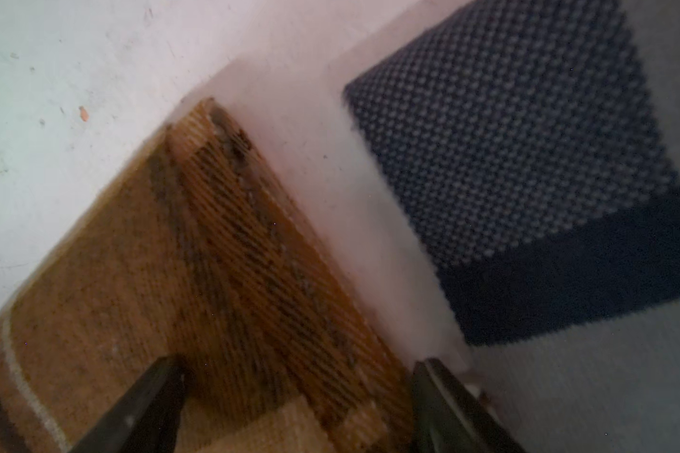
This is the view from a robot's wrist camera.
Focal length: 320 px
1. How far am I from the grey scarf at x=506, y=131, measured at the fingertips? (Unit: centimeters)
8.2 cm
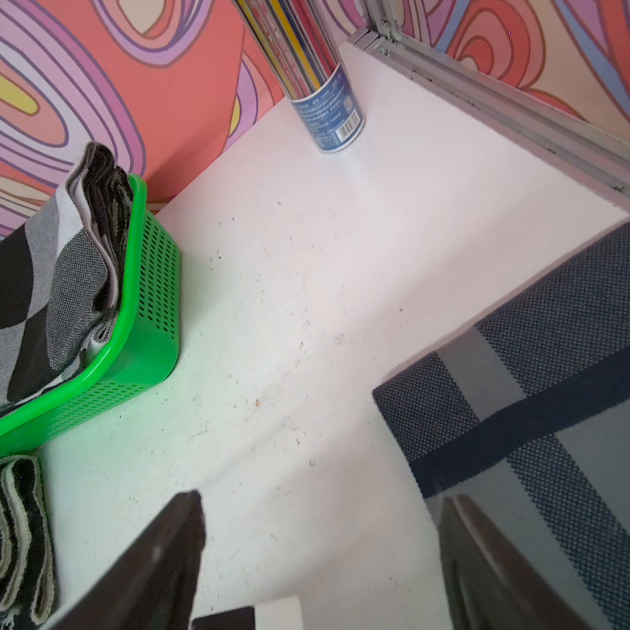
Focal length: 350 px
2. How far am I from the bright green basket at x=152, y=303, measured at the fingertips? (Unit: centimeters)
33.6 cm
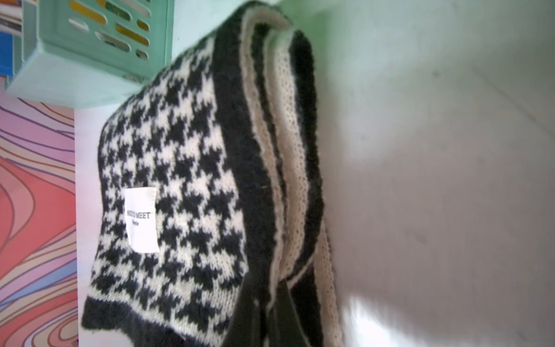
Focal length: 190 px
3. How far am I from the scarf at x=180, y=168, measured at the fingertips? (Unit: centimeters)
8.1 cm
